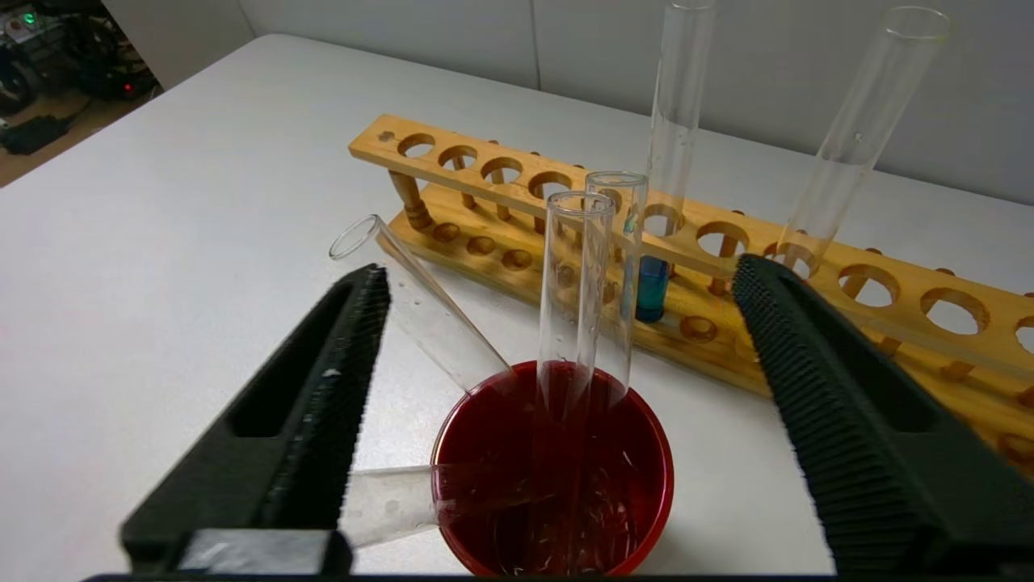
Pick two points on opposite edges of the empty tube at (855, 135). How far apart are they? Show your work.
Real span: about 1.7 cm
Edges: (832, 123), (881, 150)
Apparent span = sqrt((881 - 832)^2 + (150 - 123)^2) = 56 px
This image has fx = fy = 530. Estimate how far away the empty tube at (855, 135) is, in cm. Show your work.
Depth = focal length * real span / apparent span = 530 * 1.7 / 56 = 16.1 cm
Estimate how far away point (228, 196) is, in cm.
43.9
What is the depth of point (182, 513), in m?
0.066
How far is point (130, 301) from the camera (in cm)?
36.6
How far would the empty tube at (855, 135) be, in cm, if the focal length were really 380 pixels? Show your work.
Depth = focal length * real span / apparent span = 380 * 1.7 / 56 = 11.5 cm
